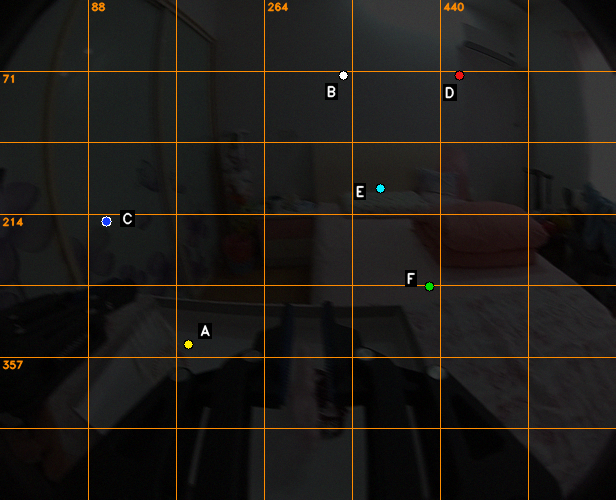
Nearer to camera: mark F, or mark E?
mark F
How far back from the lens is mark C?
0.81 meters
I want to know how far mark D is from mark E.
1.57 meters
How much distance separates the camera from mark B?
1.67 meters
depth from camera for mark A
0.25 meters
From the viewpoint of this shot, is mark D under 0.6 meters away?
no
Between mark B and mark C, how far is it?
2.07 meters
